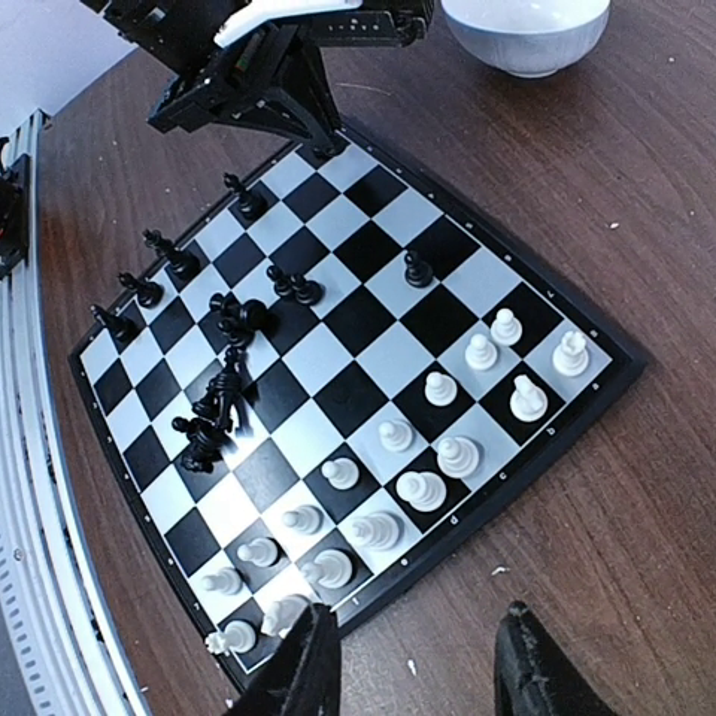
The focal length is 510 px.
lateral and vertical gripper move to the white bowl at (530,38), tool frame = right 2.9in; up 6.3in
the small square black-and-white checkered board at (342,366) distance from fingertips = 7.5in
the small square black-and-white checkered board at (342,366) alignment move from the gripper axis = left 1.5in; down 1.1in
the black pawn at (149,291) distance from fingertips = 12.1in
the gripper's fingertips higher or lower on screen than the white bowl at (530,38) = lower
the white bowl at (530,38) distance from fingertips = 12.5in
